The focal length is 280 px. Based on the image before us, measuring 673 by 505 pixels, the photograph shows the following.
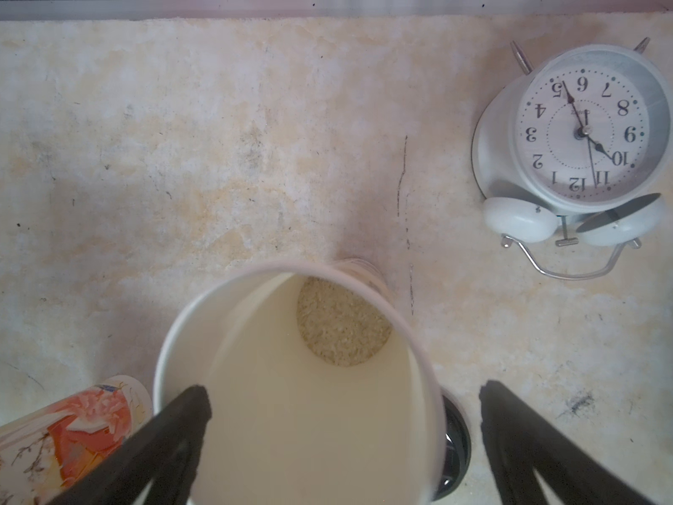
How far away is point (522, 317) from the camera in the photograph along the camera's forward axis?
0.239m

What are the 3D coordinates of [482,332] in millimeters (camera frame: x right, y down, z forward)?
(126, 64, 243)

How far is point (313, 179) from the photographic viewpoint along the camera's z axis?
10.02 inches

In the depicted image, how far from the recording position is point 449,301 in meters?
0.245

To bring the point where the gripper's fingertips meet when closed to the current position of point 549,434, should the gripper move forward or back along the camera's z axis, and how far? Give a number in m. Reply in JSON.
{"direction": "back", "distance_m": 0.026}

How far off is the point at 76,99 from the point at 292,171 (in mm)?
227

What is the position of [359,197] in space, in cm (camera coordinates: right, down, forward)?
(2.1, -4.6, 25.1)

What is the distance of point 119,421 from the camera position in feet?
0.791

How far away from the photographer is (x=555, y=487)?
6.4cm

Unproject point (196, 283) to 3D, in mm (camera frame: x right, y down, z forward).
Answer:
(-132, 27, 270)

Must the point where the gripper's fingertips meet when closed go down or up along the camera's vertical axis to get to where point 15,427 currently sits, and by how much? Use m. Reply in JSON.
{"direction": "down", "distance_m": 0.059}

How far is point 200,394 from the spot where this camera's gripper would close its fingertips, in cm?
4.7

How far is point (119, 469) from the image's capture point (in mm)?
62

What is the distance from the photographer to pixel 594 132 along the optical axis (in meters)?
0.187

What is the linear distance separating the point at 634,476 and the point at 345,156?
13.80 inches

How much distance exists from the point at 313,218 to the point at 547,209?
17.6cm

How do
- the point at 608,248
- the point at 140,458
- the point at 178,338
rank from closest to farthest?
the point at 140,458 → the point at 178,338 → the point at 608,248

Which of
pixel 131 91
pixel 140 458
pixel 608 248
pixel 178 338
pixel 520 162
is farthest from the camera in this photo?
pixel 131 91

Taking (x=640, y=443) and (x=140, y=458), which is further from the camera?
(x=640, y=443)

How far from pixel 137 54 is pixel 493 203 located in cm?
34.2

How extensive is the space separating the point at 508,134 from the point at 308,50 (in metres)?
0.181

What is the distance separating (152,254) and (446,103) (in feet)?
0.980

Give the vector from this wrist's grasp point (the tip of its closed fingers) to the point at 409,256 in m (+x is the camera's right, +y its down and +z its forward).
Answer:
(0.062, -0.046, 0.152)

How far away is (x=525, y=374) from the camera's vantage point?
24.0 cm

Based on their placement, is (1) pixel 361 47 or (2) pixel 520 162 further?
(1) pixel 361 47

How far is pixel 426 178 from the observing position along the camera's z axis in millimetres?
244

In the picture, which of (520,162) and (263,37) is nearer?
(520,162)
